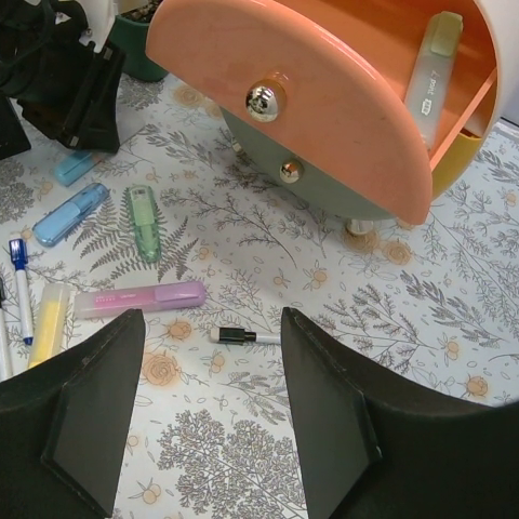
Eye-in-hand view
Prompt: To place the green highlighter located at 142,200 at the pink highlighter located at 187,294, would a person move it down or up in the picture?
A. down
B. up
Response: A. down

Prompt: Should the robot move its gripper left or right to get away from the pink highlighter located at 187,294?
A. left
B. right
Response: B. right

Prompt: Which way — left or right — should the gripper slide to line up with the green highlighter located at 142,200?
A. left
B. right
Response: A. left

